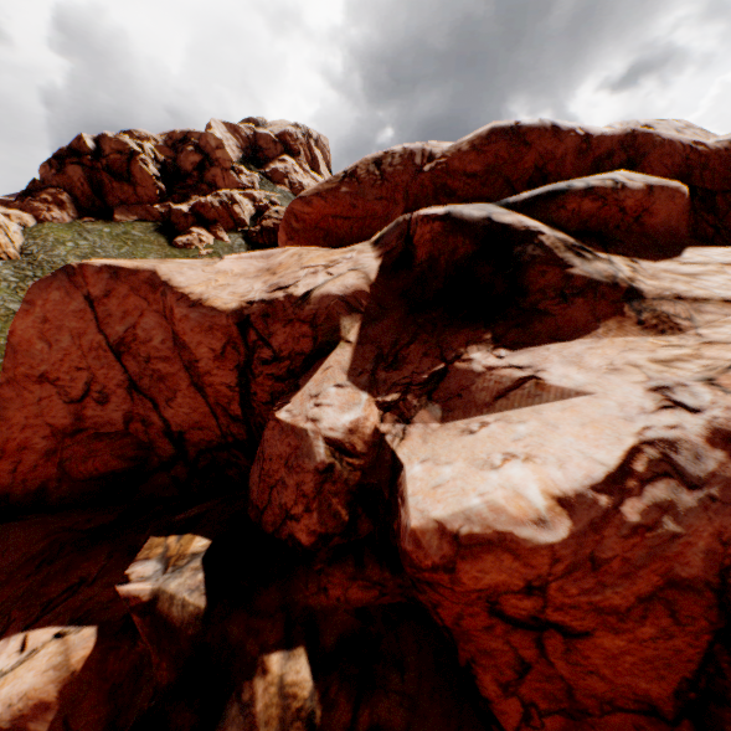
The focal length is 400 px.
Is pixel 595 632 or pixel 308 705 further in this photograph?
pixel 308 705

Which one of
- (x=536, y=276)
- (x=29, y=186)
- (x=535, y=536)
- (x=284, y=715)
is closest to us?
(x=535, y=536)

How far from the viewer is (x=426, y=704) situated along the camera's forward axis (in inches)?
350

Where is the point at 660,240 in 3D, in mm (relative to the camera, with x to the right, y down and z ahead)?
(11537, -4883, 15927)

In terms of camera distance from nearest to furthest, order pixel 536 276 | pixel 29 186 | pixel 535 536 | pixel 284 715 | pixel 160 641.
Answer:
pixel 535 536, pixel 284 715, pixel 160 641, pixel 536 276, pixel 29 186

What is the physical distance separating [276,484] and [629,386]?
9.83m

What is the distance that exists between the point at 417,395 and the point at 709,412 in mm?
6762

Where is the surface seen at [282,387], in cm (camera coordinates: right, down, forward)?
(-325, 88, 1531)

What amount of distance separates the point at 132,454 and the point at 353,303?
41.5 ft

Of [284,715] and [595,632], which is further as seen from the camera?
[284,715]

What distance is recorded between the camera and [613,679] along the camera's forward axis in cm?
730

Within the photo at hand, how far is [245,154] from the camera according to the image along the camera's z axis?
3070 inches

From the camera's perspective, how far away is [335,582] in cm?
1012

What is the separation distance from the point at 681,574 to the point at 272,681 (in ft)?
28.3

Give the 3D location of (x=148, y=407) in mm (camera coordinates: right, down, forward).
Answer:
(-10235, 2004, 18410)

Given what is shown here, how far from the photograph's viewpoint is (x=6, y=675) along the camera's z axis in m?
10.6

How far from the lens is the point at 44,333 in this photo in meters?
18.3

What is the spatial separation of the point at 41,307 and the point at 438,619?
21.2 m

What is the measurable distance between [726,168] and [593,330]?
40.8ft

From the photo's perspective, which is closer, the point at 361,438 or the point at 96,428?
the point at 361,438

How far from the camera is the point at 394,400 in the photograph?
12327 millimetres

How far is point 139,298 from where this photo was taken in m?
18.2

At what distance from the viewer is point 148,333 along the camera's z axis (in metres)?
18.0
